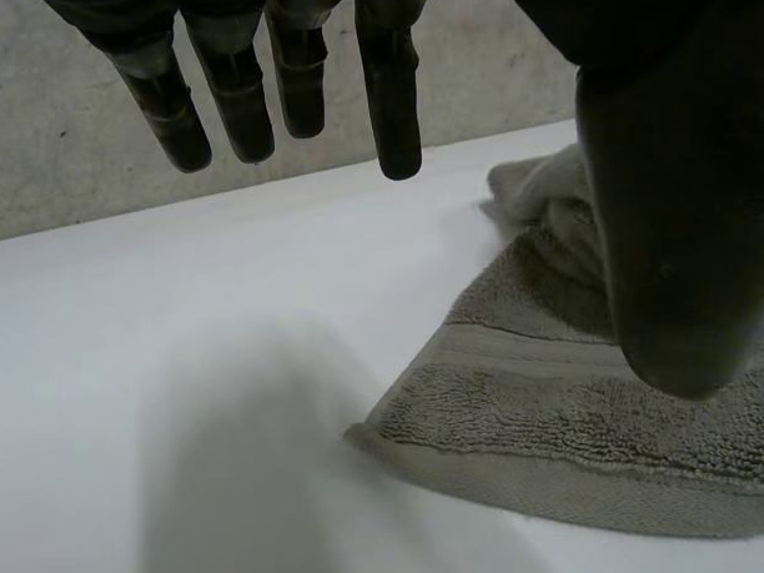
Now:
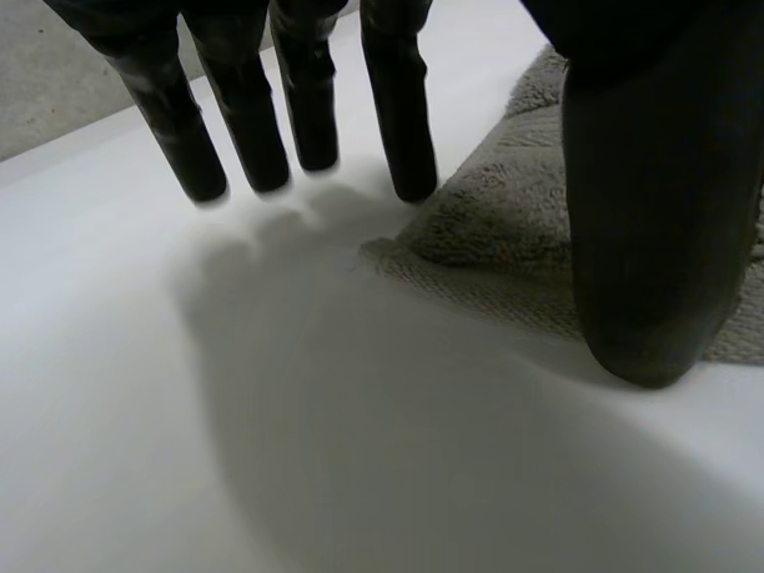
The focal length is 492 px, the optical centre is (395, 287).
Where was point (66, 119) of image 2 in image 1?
[184, 189]
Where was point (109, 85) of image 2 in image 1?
[223, 170]
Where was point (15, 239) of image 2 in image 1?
[141, 288]
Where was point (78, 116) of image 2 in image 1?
[193, 189]
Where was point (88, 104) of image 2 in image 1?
[203, 181]
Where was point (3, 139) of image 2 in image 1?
[133, 196]
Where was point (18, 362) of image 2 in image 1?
[144, 392]
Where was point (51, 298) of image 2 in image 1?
[170, 346]
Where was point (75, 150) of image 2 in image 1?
[188, 219]
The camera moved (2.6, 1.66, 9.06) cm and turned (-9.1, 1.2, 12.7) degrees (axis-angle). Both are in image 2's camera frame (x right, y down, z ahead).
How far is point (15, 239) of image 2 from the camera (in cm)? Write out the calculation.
Same point in image 1: (141, 288)
Lens distortion: small
With the camera's turn undone = (141, 288) rotated by (9.1, -1.2, -12.7) degrees = (125, 268)
Shift in x = 125 - 15 = 110 px
Pixels from centre = 125 - 395 = -270 px
Depth = (focal length * move right - pixels from centre * move ahead) / shift = (492 * 2.6 - (-270) * 9.06) / 110 = (1279.2 - (-2446.2)) / 110 = 3725.4 / 110 = 33.9 cm
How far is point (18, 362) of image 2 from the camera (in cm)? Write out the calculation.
Same point in image 1: (144, 392)
Lens distortion: small
With the camera's turn undone = (144, 392) rotated by (9.1, -1.2, -12.7) degrees = (159, 366)
Shift in x = 159 - 18 = 141 px
Pixels from centre = 159 - 395 = -236 px
Depth = (focal length * move right - pixels from centre * move ahead) / shift = (492 * 2.6 - (-236) * 9.06) / 141 = (1279.2 - (-2138.16)) / 141 = 3417.36 / 141 = 24.2 cm
